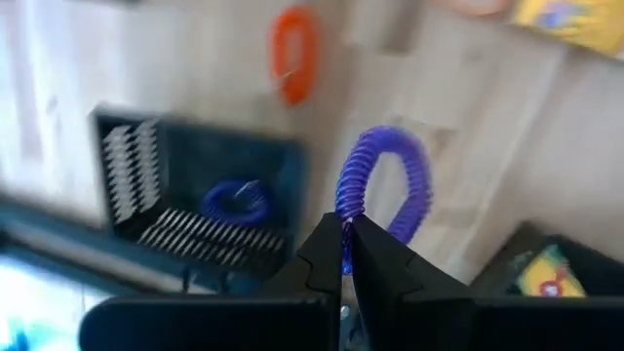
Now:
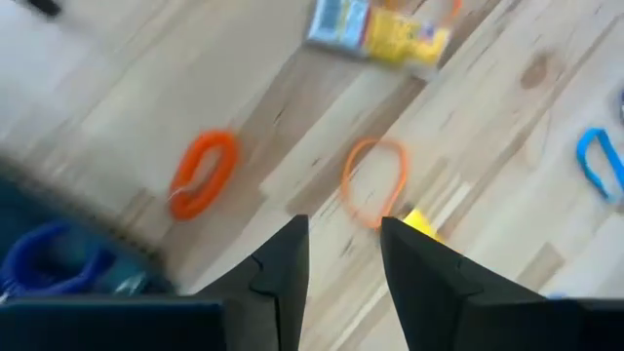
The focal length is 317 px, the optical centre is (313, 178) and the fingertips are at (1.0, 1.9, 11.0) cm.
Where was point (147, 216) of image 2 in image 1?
[270, 114]
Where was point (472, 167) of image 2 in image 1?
out of view
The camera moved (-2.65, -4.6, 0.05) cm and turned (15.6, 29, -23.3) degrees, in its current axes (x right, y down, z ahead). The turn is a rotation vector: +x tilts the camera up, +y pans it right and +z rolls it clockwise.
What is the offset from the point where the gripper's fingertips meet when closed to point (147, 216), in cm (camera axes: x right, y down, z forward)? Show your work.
Match in image 1: (270, 114)
Lens distortion: small
Corrected for the turn = (270, 114) rotated by (-15.6, -29, 23.3) degrees = (104, 146)
Parallax in y = 146 − 216 = -70 px
Pixels from centre = 146 − 178 = -32 px
Depth = (focal length × move down − pixels from centre × move ahead) / parallax = (317 × (-4.6) − (-32) × 0.05) / (-70) = (-1458.2 − (-1.6)) / (-70) = -1456.6 / (-70) = 20.8 cm
Right of the camera ≈ -11.0 cm
Down from the camera ≈ 2.6 cm
From the fingertips = (right, down, depth) − fingertips = (-11.0, 2.6, 20.8) − (1.0, 1.9, 11.0) = (-12.0, 0.7, 9.8) cm
Would closing now pinch that exact spot? no
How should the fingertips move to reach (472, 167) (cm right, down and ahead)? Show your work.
Match in image 1: out of view, so can't triangulate
Estimated depth ≈ 25.8 cm
Right of the camera = (x − centre x) × depth / focal length = (472 − 313) × 25.8 / 317 = 12.9 cm
Down from the camera = (y − centre y) × depth / focal length = (167 − 178) × 25.8 / 317 = -0.9 cm
From the fingertips = (right, down, depth) − fingertips = (12.9, -0.9, 25.8) − (1.0, 1.9, 11.0) = (11.9, -2.8, 14.8) cm
Would closing now pinch that exact spot? no
